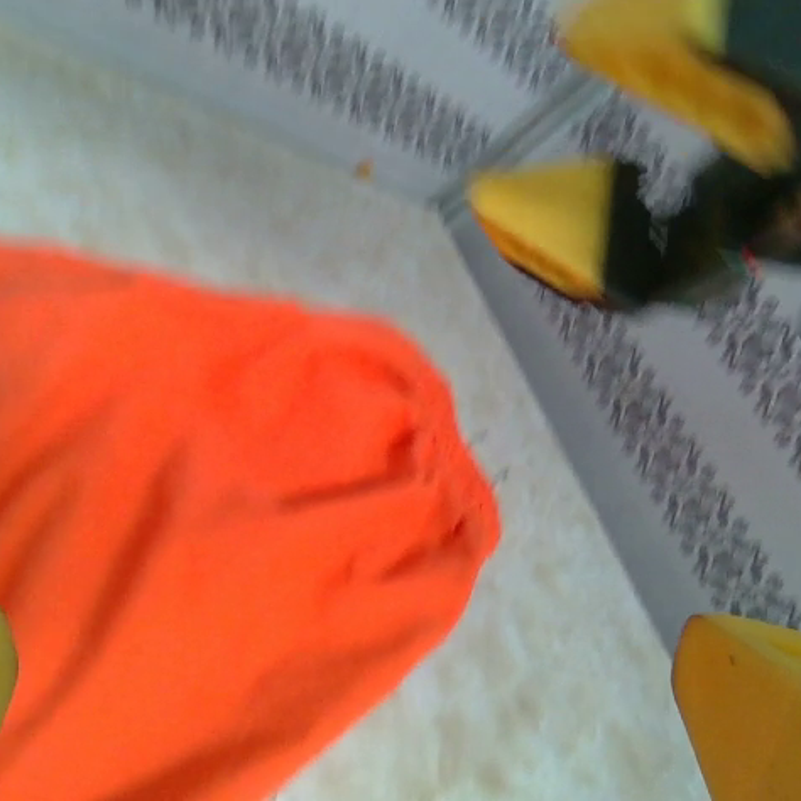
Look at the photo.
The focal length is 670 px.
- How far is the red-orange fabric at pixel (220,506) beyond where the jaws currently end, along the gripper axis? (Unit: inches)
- 7.9 inches.
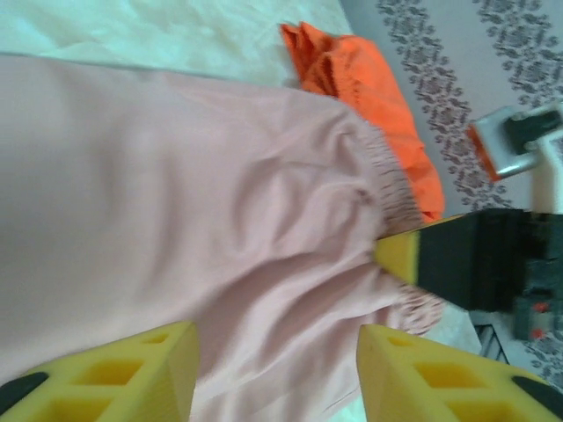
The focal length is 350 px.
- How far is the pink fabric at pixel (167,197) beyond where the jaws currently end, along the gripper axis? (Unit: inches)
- 4.0 inches.
